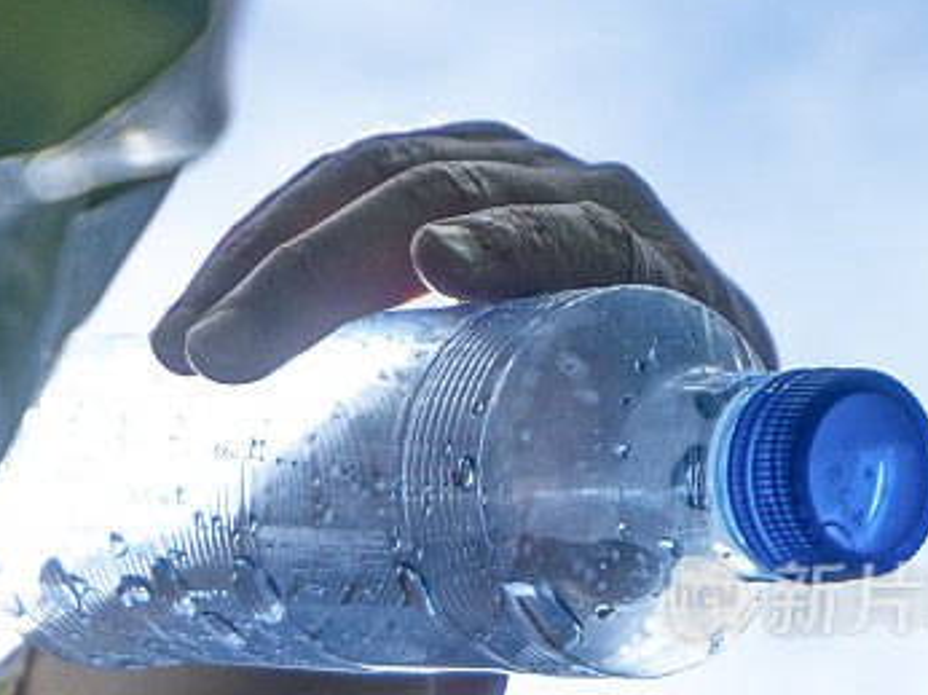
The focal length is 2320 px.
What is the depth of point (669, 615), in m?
0.38
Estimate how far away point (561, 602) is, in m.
0.38
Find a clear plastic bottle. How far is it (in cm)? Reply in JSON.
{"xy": [459, 497], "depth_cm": 39.0}
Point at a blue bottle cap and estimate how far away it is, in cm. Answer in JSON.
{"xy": [832, 473], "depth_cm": 31.7}
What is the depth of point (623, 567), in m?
0.37
